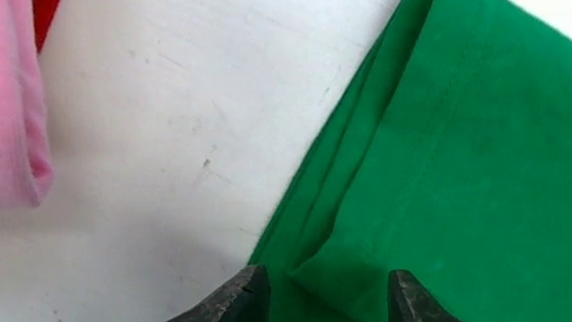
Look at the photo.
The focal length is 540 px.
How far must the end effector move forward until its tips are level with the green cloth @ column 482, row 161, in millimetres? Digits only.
54

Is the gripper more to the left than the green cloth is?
Yes

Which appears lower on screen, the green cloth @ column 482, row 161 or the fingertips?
The fingertips

